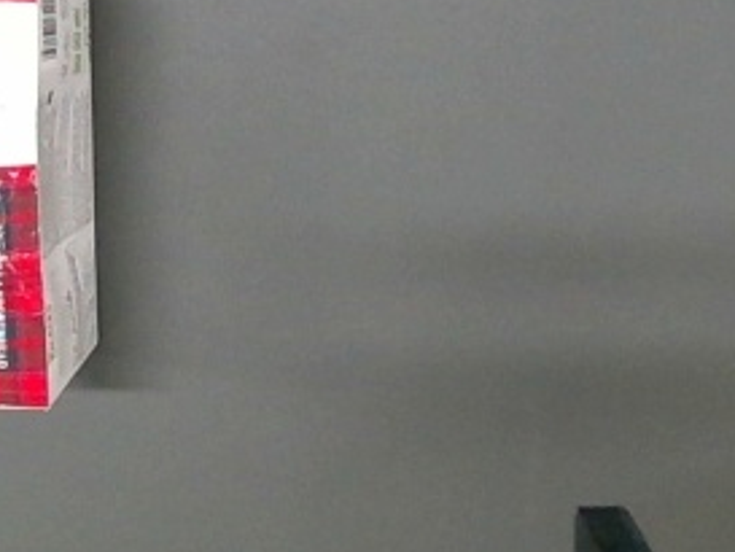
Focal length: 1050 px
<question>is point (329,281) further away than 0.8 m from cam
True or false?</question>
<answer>False</answer>
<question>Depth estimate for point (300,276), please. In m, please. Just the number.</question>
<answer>0.560</answer>
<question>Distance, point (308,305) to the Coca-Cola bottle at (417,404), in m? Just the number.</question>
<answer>Coca-Cola bottle not found</answer>
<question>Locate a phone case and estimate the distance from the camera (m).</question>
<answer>Phone case not found</answer>
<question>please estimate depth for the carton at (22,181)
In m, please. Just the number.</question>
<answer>0.463</answer>
